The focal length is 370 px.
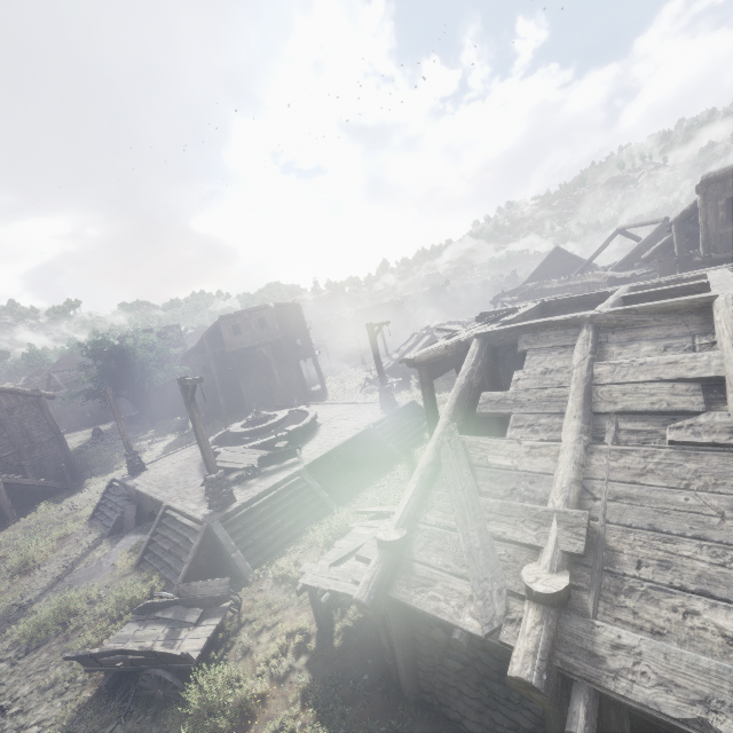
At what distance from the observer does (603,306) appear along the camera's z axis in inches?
314

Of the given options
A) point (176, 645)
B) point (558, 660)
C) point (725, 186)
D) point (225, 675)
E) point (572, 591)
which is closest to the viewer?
point (558, 660)

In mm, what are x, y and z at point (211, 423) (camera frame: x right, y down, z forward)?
(-15058, 5501, 35562)

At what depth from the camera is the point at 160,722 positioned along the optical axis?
7.42 meters

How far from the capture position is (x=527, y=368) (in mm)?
7719

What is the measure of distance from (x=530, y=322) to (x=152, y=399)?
4845 centimetres

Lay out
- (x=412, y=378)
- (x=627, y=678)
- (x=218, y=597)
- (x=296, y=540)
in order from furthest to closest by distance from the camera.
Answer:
(x=412, y=378), (x=296, y=540), (x=218, y=597), (x=627, y=678)

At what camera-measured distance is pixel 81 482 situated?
85.7 feet

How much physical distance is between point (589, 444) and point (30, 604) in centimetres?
1812

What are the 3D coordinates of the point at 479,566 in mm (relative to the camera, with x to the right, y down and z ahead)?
(1599, 2833, 5195)

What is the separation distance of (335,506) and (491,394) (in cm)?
856

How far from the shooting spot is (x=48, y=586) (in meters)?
13.5

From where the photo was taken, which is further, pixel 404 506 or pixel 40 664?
pixel 40 664

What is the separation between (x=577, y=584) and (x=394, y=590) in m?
2.59

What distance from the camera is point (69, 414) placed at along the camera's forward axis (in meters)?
51.0

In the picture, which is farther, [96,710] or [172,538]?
[172,538]

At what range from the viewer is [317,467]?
597 inches

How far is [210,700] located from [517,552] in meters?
6.90

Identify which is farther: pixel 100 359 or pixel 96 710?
pixel 100 359

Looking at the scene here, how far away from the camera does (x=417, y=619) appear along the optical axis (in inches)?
245

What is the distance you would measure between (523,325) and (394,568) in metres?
5.85

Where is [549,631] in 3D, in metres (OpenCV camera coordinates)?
(2.11, 3.07, 4.24)

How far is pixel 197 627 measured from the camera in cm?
879
